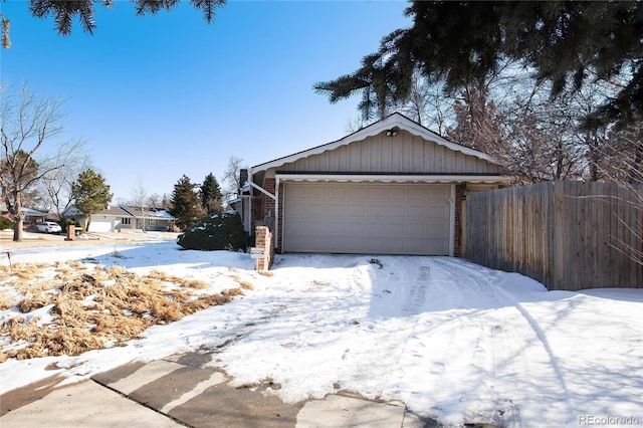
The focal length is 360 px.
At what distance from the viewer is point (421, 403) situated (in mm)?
2672

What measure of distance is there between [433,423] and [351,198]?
29.3 feet

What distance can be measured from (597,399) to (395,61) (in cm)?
310

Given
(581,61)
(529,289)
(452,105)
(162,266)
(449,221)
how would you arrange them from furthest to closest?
(452,105) → (449,221) → (162,266) → (529,289) → (581,61)

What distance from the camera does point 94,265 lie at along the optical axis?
7258 mm

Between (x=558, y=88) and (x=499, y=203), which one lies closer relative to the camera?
(x=558, y=88)

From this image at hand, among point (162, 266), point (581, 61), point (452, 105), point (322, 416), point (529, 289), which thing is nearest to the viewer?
point (322, 416)

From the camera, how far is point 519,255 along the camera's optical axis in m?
6.97

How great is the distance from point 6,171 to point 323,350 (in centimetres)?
3270

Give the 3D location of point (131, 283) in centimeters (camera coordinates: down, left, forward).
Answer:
(110, 301, 570)

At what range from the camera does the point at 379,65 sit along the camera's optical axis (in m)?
3.35

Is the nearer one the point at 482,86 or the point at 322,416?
the point at 322,416

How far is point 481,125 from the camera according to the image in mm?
15367

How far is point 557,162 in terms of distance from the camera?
10.3m

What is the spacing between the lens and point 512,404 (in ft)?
8.59

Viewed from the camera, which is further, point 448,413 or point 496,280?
point 496,280

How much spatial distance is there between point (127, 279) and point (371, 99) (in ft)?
15.9

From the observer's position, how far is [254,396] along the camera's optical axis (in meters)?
2.80

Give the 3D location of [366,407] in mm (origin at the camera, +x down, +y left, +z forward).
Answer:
(1411, -326, 2633)

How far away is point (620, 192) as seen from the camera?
5832mm

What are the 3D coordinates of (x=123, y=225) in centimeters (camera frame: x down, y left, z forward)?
(179, 3075, 5594)

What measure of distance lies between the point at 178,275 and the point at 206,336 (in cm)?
308

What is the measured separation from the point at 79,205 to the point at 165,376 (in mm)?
46539
